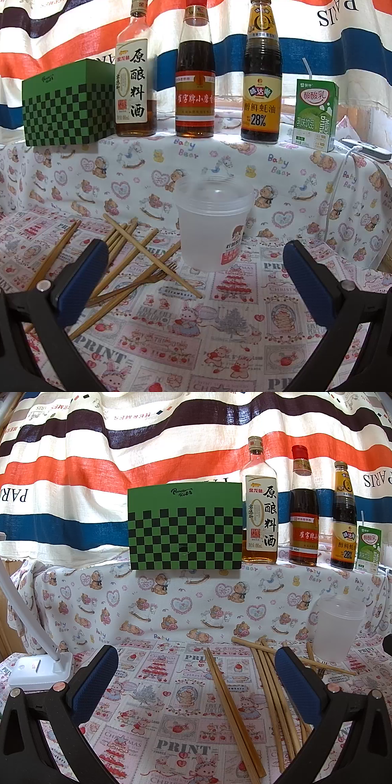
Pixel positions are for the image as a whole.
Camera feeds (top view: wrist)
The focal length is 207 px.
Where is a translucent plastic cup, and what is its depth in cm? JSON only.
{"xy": [213, 223], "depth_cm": 20.8}
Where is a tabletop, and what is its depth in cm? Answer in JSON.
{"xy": [265, 341], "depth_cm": 14.2}
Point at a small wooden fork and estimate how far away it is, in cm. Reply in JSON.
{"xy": [155, 277], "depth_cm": 22.5}
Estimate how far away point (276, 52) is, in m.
0.236
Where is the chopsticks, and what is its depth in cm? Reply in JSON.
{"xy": [129, 257], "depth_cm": 25.3}
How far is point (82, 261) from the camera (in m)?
0.076
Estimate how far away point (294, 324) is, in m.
0.155
